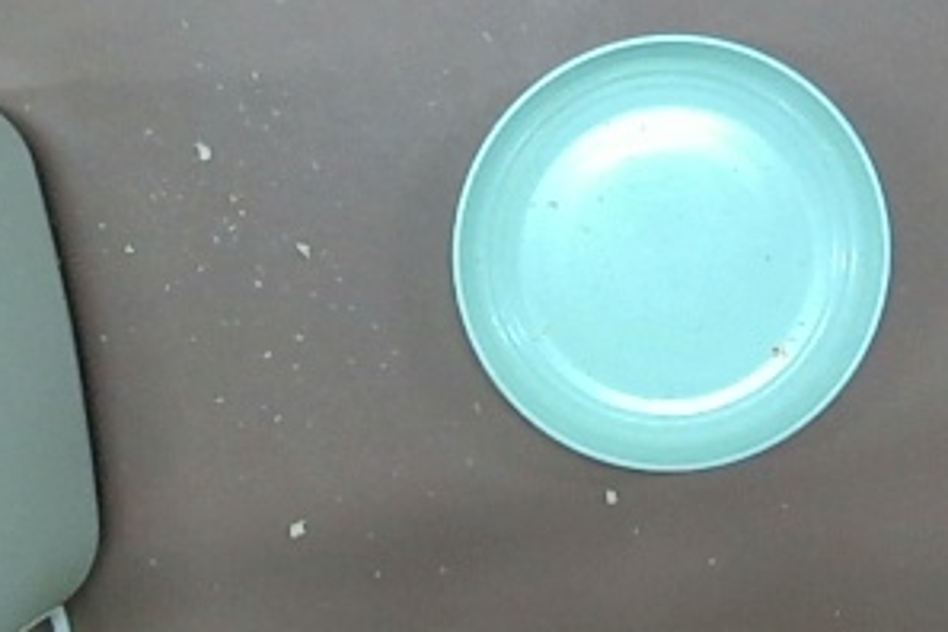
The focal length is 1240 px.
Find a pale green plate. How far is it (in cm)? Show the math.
Location: (668, 228)
Endpoints: (454, 253), (888, 253)
Apparent size = 888 - 454 = 434 px
Physical size ≈ 19.7 cm
Distance from the camera = focal length × physical size / apparent size = 1240 × 19.7 / 434 = 56.3 cm
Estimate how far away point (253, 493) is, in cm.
59.2
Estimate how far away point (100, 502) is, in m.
0.591
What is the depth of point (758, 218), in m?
0.574
